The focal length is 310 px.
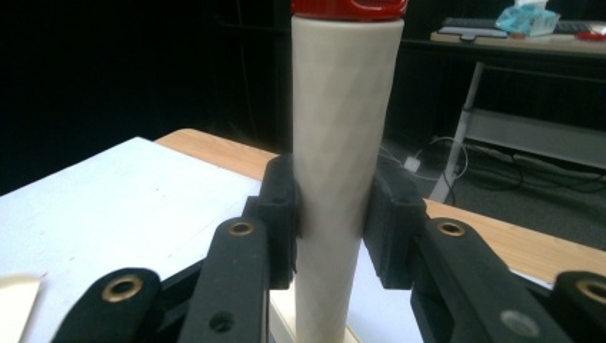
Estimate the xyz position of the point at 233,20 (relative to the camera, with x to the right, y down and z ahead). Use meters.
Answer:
(-0.287, -0.629, 1.293)

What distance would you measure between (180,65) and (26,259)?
1.163m

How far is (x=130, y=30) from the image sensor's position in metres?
1.110

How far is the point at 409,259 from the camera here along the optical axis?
79 mm

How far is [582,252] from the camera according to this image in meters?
0.329

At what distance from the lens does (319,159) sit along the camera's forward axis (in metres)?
0.079

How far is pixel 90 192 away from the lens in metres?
0.402

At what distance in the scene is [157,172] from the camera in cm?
43.9

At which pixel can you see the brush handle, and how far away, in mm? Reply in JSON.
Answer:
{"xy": [343, 177], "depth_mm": 81}

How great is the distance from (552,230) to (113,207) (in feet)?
5.325

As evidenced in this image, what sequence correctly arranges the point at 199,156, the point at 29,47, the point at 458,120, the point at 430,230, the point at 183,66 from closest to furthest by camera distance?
the point at 430,230 → the point at 199,156 → the point at 29,47 → the point at 183,66 → the point at 458,120

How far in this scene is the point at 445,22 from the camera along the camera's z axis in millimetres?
1147

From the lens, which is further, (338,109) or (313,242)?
(313,242)

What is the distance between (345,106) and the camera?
0.071 m

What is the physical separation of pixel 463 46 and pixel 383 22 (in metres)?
0.957

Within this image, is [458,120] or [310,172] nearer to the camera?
[310,172]

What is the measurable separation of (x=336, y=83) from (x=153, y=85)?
4.448 feet

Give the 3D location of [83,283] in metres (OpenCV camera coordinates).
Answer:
(-0.200, 0.103, 0.282)
